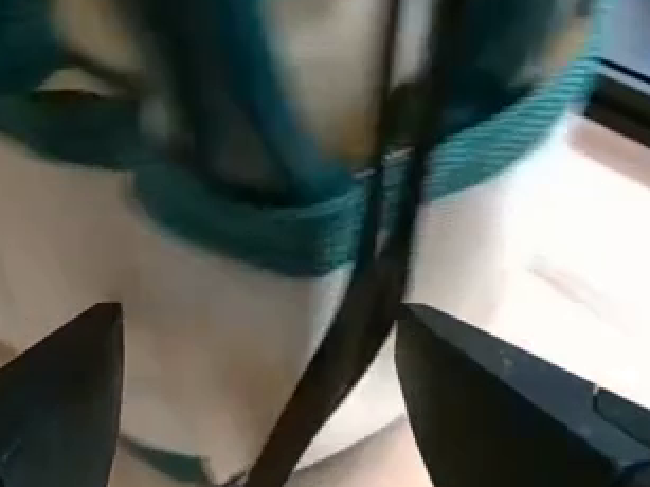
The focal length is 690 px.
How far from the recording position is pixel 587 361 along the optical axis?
8.17 inches

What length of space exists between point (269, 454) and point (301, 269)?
0.170 feet

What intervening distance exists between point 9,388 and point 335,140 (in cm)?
4.9

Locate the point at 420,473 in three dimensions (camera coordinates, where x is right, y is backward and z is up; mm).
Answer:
(22, -173, -55)

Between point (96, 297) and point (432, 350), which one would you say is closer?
point (432, 350)

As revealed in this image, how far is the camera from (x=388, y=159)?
0.095 meters

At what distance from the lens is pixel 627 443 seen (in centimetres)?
6.9

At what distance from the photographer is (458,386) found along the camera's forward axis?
90 millimetres

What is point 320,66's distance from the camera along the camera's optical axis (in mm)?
80

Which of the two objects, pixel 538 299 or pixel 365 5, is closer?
pixel 365 5

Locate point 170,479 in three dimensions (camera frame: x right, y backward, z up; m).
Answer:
(-0.037, -0.162, -0.056)

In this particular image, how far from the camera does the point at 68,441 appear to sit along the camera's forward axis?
0.235 ft

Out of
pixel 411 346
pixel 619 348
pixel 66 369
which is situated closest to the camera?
pixel 66 369

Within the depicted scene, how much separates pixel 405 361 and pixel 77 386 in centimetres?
5.1

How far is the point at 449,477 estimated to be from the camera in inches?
3.68

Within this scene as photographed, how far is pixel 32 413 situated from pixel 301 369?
0.056 m

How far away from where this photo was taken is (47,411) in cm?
6.6

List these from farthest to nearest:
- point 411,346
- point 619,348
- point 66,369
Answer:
point 619,348 > point 411,346 > point 66,369

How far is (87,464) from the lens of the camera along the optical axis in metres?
0.080

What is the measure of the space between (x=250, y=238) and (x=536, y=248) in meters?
0.165

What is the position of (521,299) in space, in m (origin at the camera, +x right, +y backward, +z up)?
(0.058, -0.222, -0.017)

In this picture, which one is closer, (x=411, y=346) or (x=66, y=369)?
(x=66, y=369)
